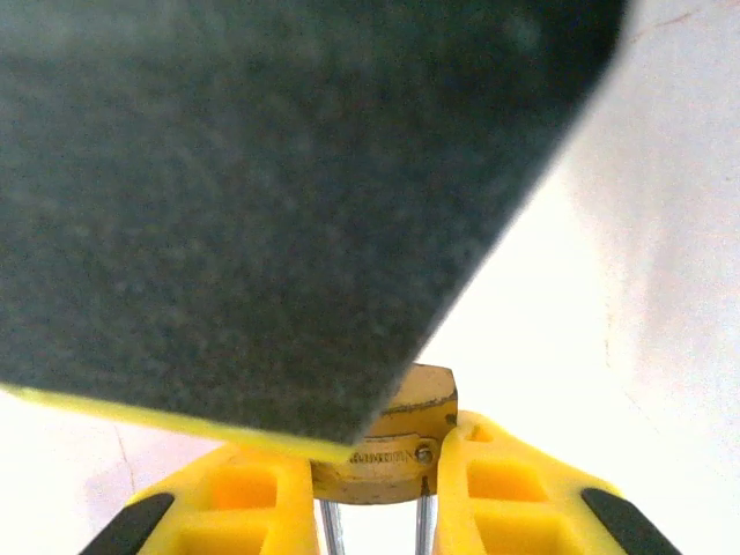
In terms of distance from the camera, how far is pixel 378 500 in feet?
0.225

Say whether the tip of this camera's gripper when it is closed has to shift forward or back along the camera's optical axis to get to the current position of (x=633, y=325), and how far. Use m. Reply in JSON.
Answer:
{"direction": "forward", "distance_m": 0.043}

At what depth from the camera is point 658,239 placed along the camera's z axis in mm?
129

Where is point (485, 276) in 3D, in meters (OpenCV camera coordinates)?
(0.039, 0.000, 0.156)

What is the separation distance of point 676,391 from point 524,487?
0.097 metres

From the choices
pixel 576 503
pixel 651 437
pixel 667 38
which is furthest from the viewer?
pixel 651 437

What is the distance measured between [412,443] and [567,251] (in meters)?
0.091

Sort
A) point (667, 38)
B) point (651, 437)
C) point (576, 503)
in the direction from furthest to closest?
point (651, 437)
point (667, 38)
point (576, 503)

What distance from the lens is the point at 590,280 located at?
5.51 inches

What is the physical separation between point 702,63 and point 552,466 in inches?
4.46

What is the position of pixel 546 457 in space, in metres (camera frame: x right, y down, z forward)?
(0.028, 0.029, 0.073)

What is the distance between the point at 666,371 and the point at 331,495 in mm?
114

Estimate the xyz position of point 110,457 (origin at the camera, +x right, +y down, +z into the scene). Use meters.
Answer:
(-0.175, 0.121, 0.303)

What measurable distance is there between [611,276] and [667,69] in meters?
0.058

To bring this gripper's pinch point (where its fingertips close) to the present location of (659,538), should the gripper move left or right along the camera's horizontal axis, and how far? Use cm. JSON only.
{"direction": "right", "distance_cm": 3.4}

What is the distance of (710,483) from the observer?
0.135 meters

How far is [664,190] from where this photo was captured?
12.6cm

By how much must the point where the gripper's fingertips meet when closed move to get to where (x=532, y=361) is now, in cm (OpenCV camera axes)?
(5.3, -0.6, 6.0)

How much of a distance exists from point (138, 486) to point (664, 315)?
31.3cm

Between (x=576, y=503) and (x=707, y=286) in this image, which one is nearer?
(x=576, y=503)

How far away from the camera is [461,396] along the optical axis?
0.553ft

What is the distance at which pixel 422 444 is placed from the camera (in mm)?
78

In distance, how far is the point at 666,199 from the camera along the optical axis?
12.6 centimetres

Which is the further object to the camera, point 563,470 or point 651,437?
point 651,437

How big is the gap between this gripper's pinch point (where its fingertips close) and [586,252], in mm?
90

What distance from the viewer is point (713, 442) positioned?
5.21 inches

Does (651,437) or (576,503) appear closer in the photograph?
(576,503)
